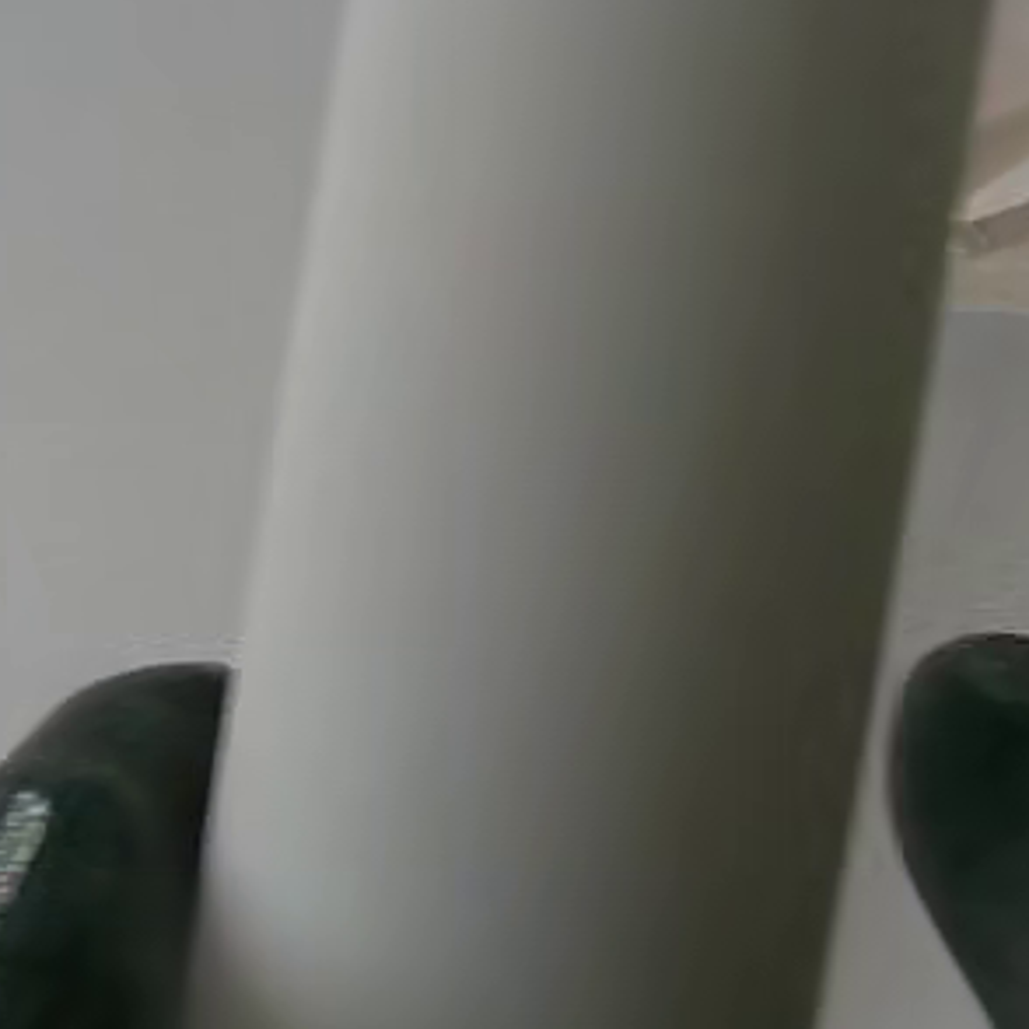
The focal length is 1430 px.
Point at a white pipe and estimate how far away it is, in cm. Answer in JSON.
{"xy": [670, 5], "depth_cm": 6.2}
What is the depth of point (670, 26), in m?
0.062
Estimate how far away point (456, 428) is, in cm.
6.3
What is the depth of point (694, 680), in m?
0.063
